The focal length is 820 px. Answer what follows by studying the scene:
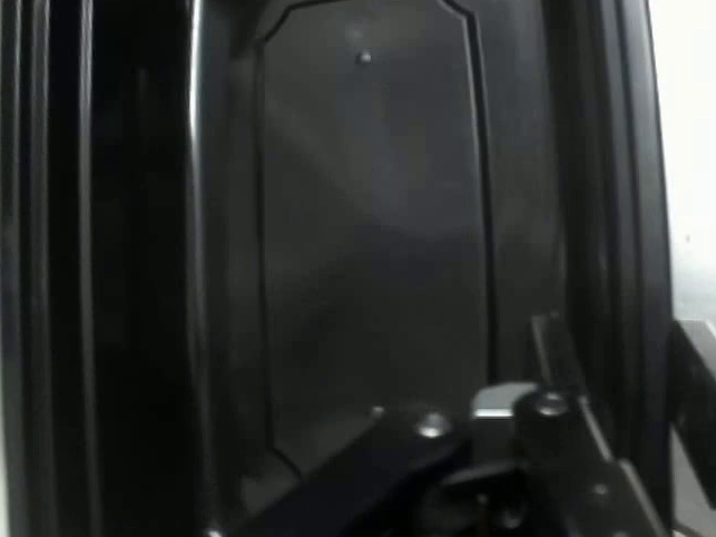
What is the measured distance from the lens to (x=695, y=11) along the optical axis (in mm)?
195

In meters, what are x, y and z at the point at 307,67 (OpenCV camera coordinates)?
(-0.013, -0.056, 0.234)

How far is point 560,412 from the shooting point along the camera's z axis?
0.400ft

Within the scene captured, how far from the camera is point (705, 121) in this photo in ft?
0.632

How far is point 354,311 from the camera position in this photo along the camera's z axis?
0.739ft

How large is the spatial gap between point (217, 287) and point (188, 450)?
46 mm

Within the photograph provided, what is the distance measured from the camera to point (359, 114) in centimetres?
22.7

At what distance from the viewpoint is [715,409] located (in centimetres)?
13.2

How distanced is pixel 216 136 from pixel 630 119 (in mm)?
127

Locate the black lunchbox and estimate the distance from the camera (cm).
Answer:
(374, 203), 22.4 cm

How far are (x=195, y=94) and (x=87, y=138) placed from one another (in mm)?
35

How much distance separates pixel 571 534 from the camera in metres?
0.087

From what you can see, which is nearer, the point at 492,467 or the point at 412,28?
the point at 492,467

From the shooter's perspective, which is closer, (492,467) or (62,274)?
(492,467)

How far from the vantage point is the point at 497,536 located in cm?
12.2

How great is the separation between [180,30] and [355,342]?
0.104 m

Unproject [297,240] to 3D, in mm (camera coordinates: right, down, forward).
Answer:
(-16, -8, 232)
